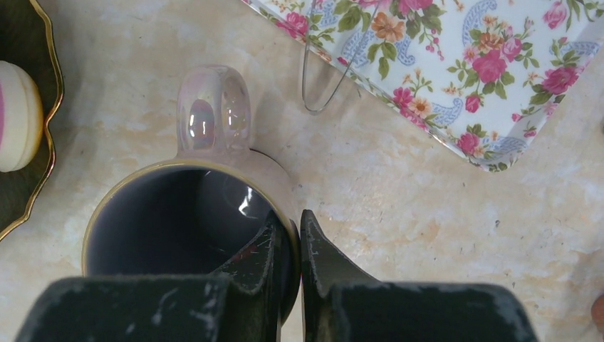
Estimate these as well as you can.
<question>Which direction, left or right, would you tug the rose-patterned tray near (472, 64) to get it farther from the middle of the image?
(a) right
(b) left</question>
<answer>a</answer>
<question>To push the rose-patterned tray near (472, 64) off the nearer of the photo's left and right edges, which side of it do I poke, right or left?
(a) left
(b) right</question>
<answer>a</answer>
